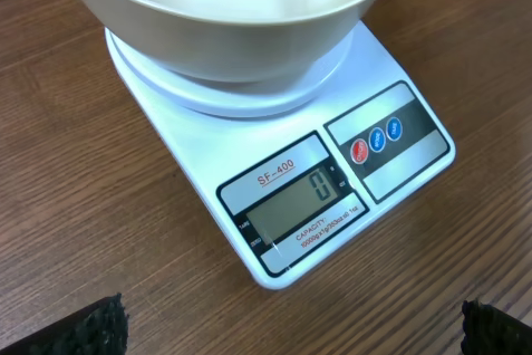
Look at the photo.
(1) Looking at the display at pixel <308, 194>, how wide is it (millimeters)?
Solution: 19 millimeters
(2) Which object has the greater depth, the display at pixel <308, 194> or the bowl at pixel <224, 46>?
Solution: the display
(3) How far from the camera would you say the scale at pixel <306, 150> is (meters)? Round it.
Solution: 0.20 meters
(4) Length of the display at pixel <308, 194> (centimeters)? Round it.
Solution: 5 centimeters
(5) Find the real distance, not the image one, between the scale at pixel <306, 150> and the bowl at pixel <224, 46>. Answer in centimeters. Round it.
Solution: 8 centimeters
